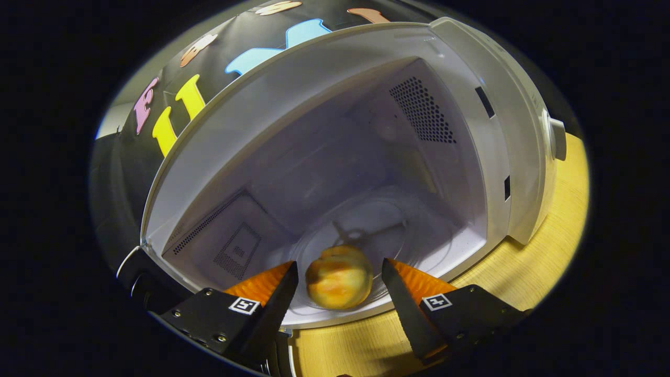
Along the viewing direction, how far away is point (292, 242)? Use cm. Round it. It's 30 cm away.
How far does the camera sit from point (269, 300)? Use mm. Point (269, 300) sits about 77 mm away.
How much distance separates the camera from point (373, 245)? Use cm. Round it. Estimated at 20 cm.
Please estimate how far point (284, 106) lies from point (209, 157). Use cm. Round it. About 5 cm apart.
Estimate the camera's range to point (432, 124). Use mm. It's roughly 102 mm from the lens.
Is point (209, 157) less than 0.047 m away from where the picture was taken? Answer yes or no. no
